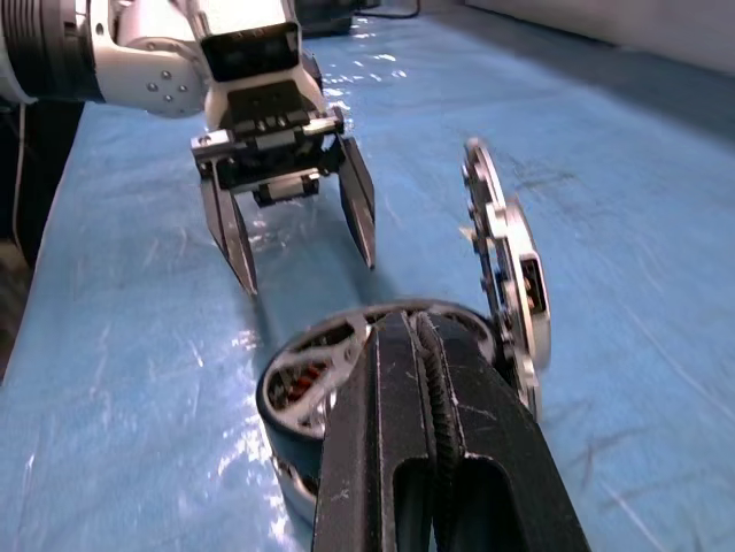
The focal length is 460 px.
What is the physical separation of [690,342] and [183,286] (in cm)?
27.3

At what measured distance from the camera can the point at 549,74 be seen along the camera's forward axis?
522 mm

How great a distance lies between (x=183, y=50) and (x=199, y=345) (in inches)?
6.65

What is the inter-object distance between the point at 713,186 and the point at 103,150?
1.663 feet

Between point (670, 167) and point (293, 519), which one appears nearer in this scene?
point (293, 519)

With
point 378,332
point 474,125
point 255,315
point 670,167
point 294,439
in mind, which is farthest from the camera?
point 474,125

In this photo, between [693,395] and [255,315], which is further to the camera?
[255,315]

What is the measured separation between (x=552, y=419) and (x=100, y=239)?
0.974 ft

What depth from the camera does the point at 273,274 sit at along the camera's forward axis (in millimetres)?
273

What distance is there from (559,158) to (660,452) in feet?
0.840

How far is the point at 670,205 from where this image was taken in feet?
1.021

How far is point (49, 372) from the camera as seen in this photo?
224mm

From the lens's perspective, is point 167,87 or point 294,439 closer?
point 294,439

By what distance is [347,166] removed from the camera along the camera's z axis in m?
0.234

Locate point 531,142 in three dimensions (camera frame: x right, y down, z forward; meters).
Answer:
(0.149, -0.120, 0.390)

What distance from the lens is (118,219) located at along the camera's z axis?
32.4 centimetres

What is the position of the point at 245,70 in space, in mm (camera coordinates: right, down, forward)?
(-54, -99, 211)

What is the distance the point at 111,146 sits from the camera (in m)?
0.416

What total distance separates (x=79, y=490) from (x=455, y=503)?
0.583 ft

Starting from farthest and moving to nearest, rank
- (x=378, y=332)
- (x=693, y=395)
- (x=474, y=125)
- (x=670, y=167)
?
(x=474, y=125), (x=670, y=167), (x=693, y=395), (x=378, y=332)

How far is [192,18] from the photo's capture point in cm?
19.2

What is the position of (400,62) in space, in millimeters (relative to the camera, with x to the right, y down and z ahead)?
(51, -276, 569)

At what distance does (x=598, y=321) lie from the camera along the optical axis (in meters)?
0.233
